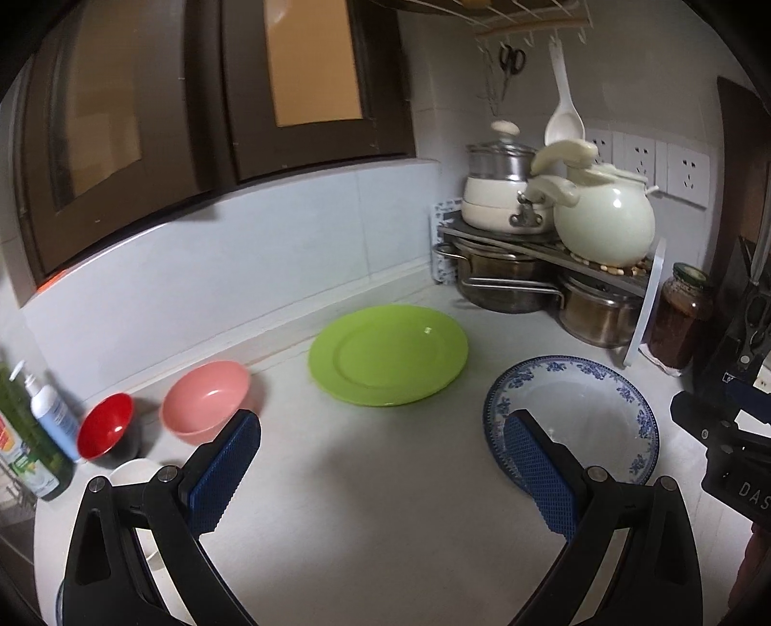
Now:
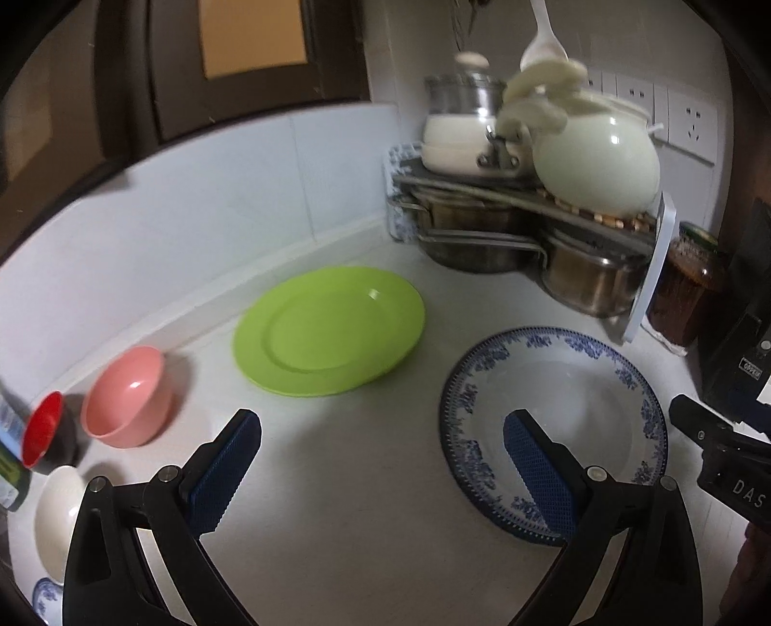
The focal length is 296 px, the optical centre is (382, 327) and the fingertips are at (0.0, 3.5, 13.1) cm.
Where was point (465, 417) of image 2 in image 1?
[502, 421]
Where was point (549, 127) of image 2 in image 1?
[565, 202]
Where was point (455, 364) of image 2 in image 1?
[493, 383]
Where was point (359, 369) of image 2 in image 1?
[416, 387]
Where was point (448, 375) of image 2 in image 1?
[488, 391]
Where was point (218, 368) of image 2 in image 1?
[292, 382]
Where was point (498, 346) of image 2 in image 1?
[524, 370]
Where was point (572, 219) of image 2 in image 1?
[583, 269]
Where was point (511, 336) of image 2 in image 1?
[534, 362]
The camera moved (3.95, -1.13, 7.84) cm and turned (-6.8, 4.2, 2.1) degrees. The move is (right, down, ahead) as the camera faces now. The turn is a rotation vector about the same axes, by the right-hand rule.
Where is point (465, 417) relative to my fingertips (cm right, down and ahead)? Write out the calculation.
In image 1: (502, 421)
Lens distortion: too large to triangulate
Estimated depth ≈ 21.8 cm
Right of the camera ≈ 6.5 cm
Down from the camera ≈ 7.0 cm
From the fingertips = (right, down, depth) − fingertips = (6.5, 7.0, 21.8) − (0.0, 3.5, 13.1) = (6.5, 3.5, 8.7) cm
If I closed now, would that point be between the fingertips? no
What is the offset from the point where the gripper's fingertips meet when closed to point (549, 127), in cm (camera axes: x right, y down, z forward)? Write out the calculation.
In image 1: (565, 202)
Lens distortion: too large to triangulate
Estimated depth ≈ 16.1 cm
Right of the camera ≈ 12.7 cm
Down from the camera ≈ -15.3 cm
From the fingertips = (right, down, depth) − fingertips = (12.7, -15.3, 16.1) − (0.0, 3.5, 13.1) = (12.7, -18.8, 3.0) cm
If I closed now, would that point be between the fingertips? no
